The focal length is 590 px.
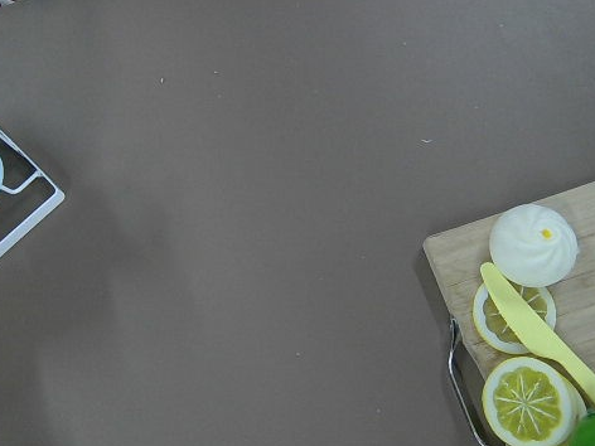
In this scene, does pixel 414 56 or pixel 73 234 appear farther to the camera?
pixel 414 56

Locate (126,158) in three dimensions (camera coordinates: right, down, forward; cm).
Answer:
(-14.2, -5.4, 49.0)

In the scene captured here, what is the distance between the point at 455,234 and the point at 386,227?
0.054m

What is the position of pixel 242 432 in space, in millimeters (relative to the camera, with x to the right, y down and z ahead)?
(-39, 149, 416)

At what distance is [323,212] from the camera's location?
0.465 m

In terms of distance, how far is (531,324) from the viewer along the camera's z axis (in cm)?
40.3

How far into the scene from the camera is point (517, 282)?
40.9cm

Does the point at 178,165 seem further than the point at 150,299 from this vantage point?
Yes

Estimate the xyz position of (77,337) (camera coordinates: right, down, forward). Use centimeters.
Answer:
(-16.6, 8.6, 44.5)

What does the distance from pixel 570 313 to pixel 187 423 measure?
0.284 m

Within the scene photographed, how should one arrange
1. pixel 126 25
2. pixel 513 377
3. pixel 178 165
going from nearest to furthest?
pixel 513 377 → pixel 178 165 → pixel 126 25

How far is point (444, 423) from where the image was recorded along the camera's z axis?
0.410 meters

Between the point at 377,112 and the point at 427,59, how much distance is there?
0.067 m

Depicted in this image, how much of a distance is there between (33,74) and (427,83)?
0.345m

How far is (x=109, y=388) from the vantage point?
1.417 ft

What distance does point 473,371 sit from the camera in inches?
16.52

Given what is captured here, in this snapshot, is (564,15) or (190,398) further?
(564,15)

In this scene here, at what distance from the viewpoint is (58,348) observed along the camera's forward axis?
0.443m

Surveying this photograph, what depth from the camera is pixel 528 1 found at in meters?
0.515

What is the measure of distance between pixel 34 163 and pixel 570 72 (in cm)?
45.6

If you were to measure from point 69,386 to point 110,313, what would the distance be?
5.9 centimetres

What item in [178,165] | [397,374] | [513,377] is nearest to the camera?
[513,377]

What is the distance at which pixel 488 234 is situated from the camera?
0.434 m
